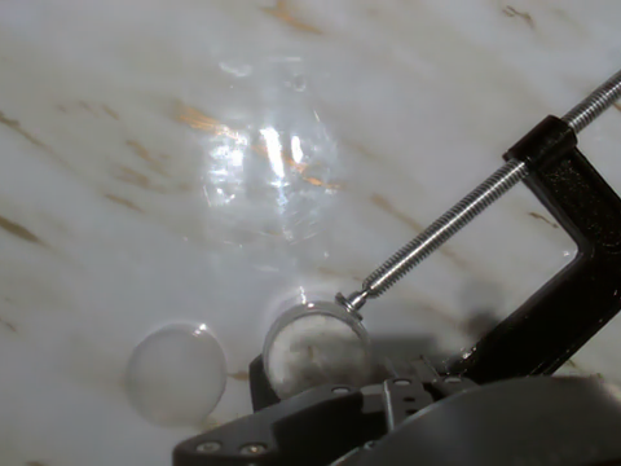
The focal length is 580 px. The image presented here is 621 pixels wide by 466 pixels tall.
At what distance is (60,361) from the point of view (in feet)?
1.321

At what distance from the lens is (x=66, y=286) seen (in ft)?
1.325

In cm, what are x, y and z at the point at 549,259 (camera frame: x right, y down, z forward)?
(17.0, 1.9, 41.9)

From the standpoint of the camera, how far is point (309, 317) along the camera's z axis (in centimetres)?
35.5

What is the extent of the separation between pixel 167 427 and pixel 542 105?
0.348 metres

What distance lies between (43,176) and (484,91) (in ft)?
1.032

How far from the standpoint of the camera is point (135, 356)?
0.405m

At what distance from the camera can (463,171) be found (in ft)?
1.366

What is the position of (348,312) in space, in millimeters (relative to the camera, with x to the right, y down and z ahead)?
(23, 49, 357)

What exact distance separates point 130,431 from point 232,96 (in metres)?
0.243

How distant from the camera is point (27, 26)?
0.406 metres

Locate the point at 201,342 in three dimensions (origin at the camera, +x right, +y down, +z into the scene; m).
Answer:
(-0.076, 0.076, 0.407)

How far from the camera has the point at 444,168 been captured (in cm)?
41.6

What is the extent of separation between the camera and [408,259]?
406 mm

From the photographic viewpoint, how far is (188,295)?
0.407 meters

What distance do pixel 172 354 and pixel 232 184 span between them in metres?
0.125

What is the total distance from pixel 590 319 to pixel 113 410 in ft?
1.106

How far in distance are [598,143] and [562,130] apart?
42 millimetres
